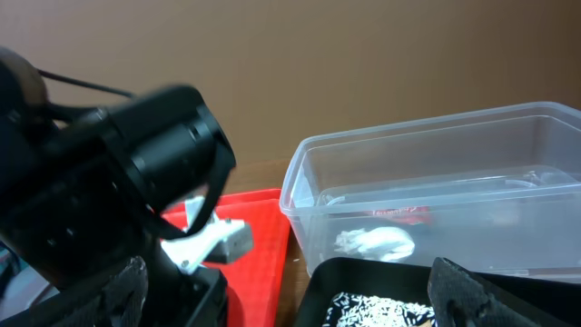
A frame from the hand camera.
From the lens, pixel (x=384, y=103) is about 565 millimetres away.
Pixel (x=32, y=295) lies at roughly 369 millimetres from the camera.
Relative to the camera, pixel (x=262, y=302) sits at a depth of 314 millimetres.
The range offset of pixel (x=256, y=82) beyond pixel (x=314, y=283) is 309 millimetres.
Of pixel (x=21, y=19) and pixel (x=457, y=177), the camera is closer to pixel (x=457, y=177).
